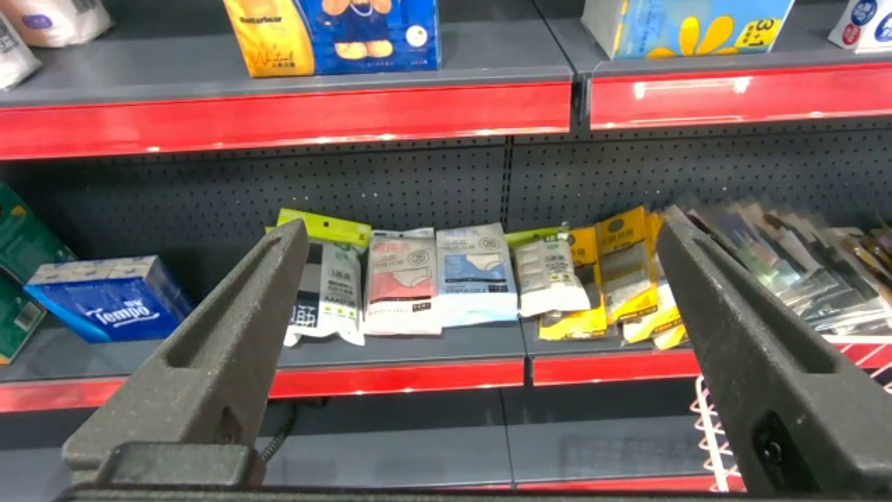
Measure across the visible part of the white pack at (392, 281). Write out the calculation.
Real span ≈ 11.1 cm
Endpoints: (367, 281), (435, 281)
Span in pixels = 435 - 367 = 68 px
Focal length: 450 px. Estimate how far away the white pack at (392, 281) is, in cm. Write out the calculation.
Distance from the camera = focal length · real span / span in pixels = 450 · 11.1 / 68 = 73.5 cm
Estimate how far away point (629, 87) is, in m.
0.359
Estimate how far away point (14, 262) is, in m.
0.687
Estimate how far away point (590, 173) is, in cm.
80.1
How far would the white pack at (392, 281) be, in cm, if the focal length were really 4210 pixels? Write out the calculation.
Distance from the camera = focal length · real span / span in pixels = 4210 · 11.1 / 68 = 687.2 cm
